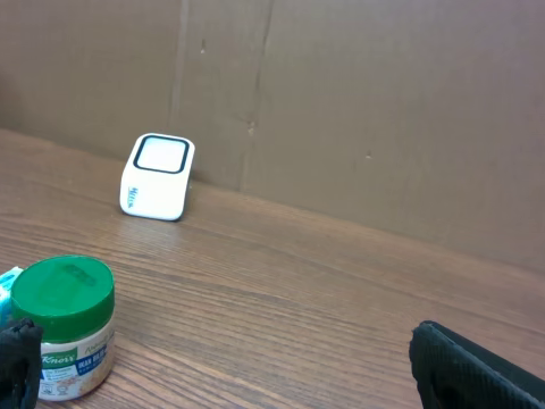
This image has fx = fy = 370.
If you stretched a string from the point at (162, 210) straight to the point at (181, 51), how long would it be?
roughly 27.7 centimeters
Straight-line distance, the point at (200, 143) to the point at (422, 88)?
roughly 36.0 centimeters
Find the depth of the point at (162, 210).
roughly 50.0 centimeters
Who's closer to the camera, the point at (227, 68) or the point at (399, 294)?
the point at (399, 294)
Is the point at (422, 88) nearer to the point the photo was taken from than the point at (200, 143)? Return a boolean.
true
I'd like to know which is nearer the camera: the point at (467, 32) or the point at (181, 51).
the point at (467, 32)
